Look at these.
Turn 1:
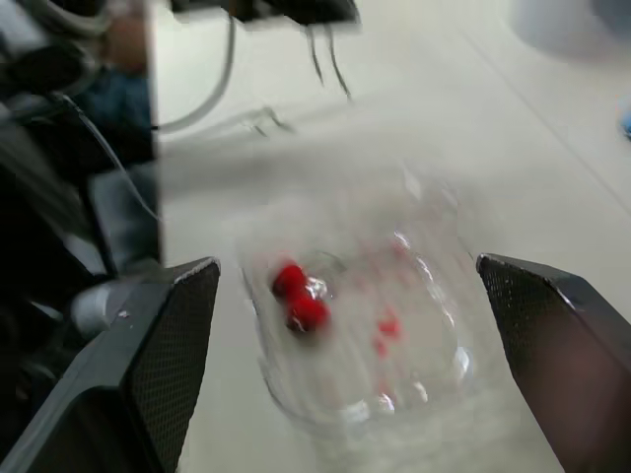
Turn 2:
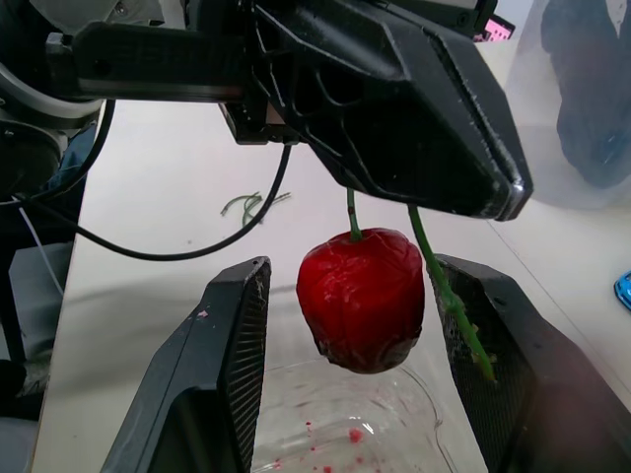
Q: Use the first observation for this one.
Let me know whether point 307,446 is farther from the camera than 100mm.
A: Yes
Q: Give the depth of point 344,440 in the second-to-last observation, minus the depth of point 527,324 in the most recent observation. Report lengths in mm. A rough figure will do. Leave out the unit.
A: 189
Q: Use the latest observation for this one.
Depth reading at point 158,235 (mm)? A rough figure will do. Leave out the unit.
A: 358
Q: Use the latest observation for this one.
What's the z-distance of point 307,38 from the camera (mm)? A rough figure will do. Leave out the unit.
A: 66
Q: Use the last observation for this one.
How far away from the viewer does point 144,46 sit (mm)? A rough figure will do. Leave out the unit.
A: 91
